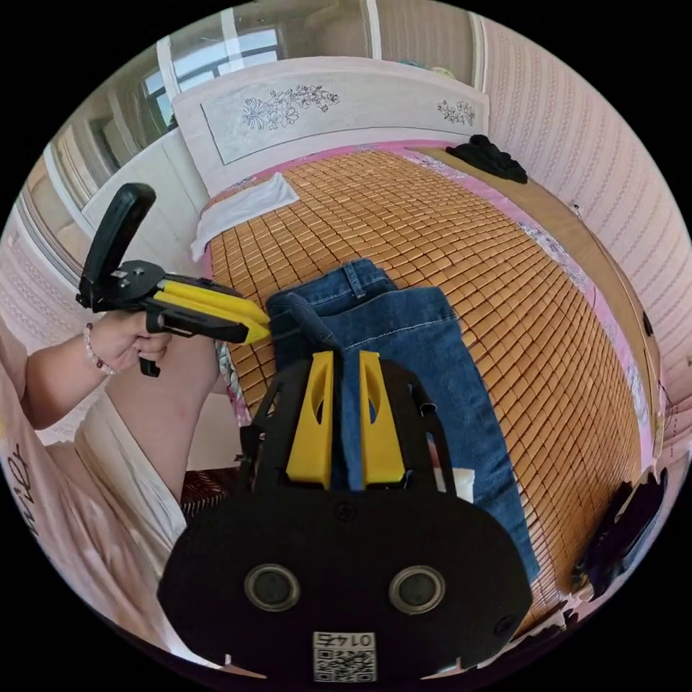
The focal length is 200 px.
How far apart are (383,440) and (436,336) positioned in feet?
0.739

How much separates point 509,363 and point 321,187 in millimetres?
679

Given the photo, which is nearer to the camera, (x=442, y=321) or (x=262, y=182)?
(x=442, y=321)

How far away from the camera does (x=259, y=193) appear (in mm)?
489

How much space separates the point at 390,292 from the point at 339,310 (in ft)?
0.249

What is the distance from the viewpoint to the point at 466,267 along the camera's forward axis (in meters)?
0.346

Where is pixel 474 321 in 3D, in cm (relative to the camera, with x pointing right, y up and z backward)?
(21.6, 5.6, -30.1)

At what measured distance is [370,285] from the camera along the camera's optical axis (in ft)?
0.939

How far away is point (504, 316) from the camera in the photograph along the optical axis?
0.305 m

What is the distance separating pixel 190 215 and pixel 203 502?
1.182 meters

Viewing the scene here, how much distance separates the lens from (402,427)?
7.3 centimetres

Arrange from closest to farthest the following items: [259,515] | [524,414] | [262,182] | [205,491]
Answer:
[259,515] < [524,414] < [205,491] < [262,182]

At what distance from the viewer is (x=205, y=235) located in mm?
450

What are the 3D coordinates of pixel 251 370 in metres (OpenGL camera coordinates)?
(-0.145, -0.024, -0.287)

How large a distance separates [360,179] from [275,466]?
0.753m

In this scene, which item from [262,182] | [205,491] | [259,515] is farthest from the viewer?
[262,182]

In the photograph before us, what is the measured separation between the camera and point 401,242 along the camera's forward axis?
37.6cm

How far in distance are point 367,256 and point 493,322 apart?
0.858 feet

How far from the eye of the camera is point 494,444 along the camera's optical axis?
0.214m

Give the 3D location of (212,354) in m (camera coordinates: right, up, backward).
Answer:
(-0.248, 0.000, -0.324)

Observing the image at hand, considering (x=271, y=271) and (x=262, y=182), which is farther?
(x=262, y=182)

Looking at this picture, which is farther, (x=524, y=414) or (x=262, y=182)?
(x=262, y=182)

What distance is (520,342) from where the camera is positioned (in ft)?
0.943
